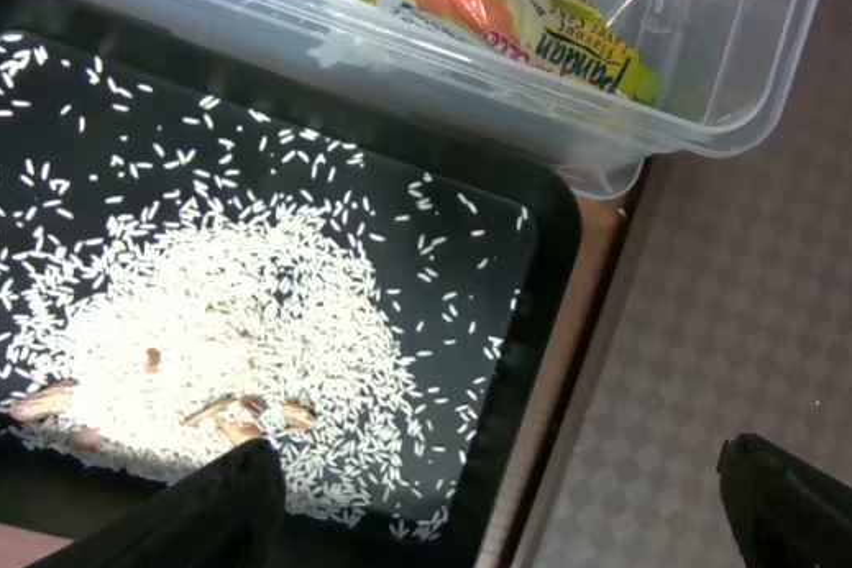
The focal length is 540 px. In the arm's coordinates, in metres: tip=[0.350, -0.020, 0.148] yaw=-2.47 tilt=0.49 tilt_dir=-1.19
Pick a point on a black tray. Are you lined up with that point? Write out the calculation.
Black tray: pixel (32, 491)
Where the gripper would land: (446, 354)
Offset right in the picture ≈ -0.170 m
Offset up in the picture ≈ -0.054 m
Picture right, in the arm's axes = (cos(yaw), sin(yaw)) = (cos(-2.47), sin(-2.47)) = (-0.783, -0.622)
Picture up, in the arm's axes = (-sin(yaw), cos(yaw)) = (0.622, -0.783)
Move = offset right * picture right + offset up * picture up = -0.170 * (-0.783, -0.622) + (-0.054) * (0.622, -0.783) = (0.100, 0.148) m
Target = tip + move = (0.350, -0.020) + (0.100, 0.148) = (0.450, 0.128) m
Length of the move = sqrt(0.100^2 + 0.148^2) = 0.179 m
Lined up (within 0.02 m)? 0.179 >= 0.02, so no
